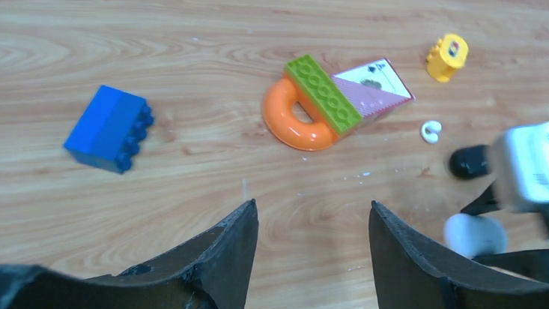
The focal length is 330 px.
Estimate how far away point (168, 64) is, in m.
0.339
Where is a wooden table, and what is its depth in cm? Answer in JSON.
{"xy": [180, 33], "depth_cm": 35.8}
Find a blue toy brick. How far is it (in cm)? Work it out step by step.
Position in the image: (110, 128)
Endpoints: (92, 165), (128, 93)
Apparent size = sqrt((128 - 92)^2 + (165 - 93)^2) = 80 px
Physical size: about 6.8 cm
Distance = focal length * physical size / apparent size = 330 * 6.8 / 80 = 28.1 cm
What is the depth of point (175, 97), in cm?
32.6
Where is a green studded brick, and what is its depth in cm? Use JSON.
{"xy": [322, 93], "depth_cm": 34.7}
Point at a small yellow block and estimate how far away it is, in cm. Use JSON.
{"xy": [447, 56], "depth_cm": 42.0}
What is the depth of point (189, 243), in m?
0.096
